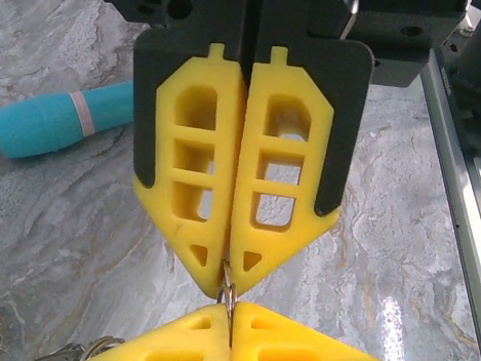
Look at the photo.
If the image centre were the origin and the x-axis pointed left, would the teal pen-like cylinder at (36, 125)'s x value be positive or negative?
Positive.
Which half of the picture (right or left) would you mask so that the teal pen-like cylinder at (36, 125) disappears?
Left.
